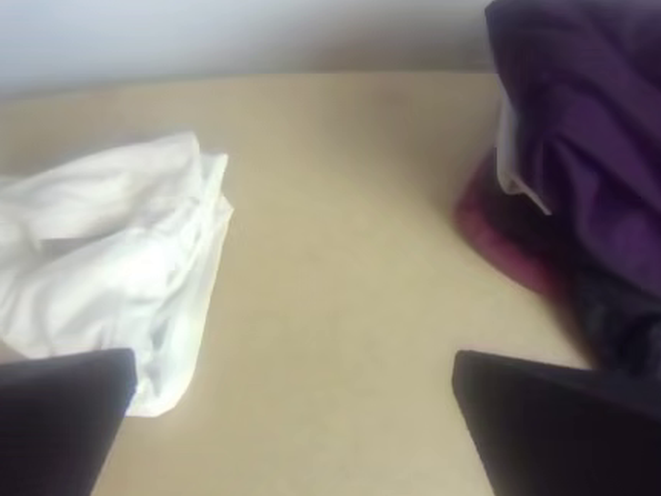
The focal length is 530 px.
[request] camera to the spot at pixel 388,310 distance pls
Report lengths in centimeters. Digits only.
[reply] 33.5
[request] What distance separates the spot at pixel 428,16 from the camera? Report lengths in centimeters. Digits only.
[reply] 56.3
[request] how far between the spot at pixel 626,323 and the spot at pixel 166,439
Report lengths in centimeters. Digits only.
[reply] 28.3
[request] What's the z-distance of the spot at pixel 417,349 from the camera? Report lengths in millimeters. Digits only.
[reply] 316
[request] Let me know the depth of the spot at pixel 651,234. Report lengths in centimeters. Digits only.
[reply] 24.8
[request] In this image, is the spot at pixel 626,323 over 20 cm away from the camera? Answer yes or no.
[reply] Yes
